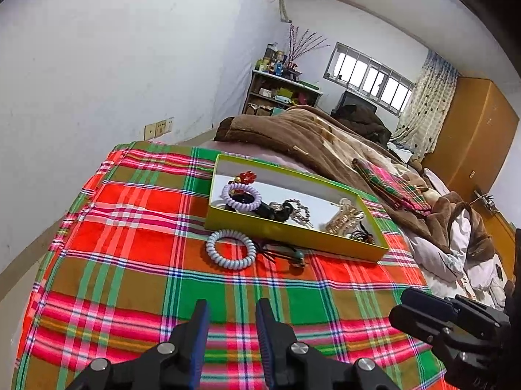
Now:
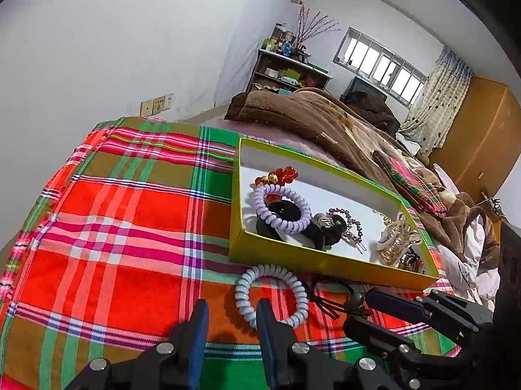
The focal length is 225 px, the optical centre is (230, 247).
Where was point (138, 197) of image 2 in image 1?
[148, 194]
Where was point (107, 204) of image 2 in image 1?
[128, 198]
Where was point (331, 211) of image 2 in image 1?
[286, 201]
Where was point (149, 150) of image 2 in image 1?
[155, 165]
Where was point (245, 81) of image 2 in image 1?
[241, 102]
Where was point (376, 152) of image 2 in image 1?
[355, 160]
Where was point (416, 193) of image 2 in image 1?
[392, 192]
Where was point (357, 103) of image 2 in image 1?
[348, 117]
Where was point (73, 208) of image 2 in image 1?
[106, 199]
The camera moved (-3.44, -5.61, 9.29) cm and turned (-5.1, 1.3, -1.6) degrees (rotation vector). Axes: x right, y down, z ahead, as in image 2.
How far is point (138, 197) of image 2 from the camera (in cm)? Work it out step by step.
In image 1: (148, 194)
Lens distortion: too large to triangulate
Estimated depth ≈ 17.8 cm
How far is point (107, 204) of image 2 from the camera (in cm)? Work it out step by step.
In image 1: (128, 198)
Lens distortion: too large to triangulate
Estimated depth ≈ 16.4 cm
